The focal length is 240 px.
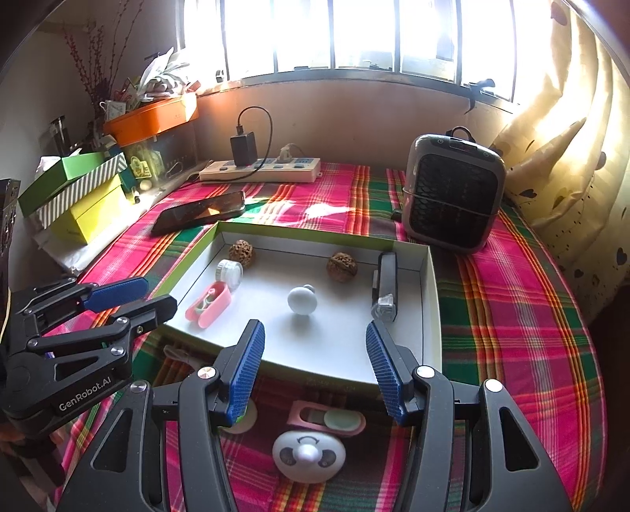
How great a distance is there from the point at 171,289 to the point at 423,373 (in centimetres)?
22.3

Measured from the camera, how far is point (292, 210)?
0.343 m

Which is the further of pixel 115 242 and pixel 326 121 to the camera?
pixel 326 121

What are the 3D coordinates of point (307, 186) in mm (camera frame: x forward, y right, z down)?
(416, -11, -137)

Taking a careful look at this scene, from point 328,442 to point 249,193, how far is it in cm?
39.1

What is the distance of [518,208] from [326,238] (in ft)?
1.510

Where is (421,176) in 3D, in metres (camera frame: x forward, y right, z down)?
(0.233, 0.118, -0.096)

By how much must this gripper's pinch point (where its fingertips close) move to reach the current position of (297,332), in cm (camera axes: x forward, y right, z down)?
(7.0, -1.5, 2.1)

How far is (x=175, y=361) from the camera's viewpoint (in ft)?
0.582

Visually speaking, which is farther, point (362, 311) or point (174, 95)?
point (174, 95)

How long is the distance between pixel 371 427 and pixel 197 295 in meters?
0.203

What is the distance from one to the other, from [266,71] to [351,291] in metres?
0.556

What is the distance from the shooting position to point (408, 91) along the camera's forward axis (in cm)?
38.3

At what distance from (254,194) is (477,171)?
342 millimetres

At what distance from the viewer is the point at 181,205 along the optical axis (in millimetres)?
374

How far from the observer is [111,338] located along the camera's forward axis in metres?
0.088

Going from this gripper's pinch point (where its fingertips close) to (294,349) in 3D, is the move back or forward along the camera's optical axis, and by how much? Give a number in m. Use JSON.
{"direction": "forward", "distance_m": 0.059}

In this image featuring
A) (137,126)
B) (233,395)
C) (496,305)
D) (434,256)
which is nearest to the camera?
(233,395)

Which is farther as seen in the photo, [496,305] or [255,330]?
[496,305]

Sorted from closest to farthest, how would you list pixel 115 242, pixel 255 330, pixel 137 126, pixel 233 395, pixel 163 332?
pixel 233 395 < pixel 255 330 < pixel 163 332 < pixel 115 242 < pixel 137 126

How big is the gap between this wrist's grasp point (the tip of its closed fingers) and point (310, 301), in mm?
72

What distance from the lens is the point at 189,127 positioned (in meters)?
0.515

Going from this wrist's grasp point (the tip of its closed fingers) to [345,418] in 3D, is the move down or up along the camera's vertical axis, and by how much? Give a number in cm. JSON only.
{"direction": "down", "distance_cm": 5.9}

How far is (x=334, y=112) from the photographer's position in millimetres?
466

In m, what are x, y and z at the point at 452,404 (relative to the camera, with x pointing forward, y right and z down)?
(0.057, 0.043, 0.044)

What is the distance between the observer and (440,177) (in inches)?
8.73

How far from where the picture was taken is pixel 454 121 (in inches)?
15.15
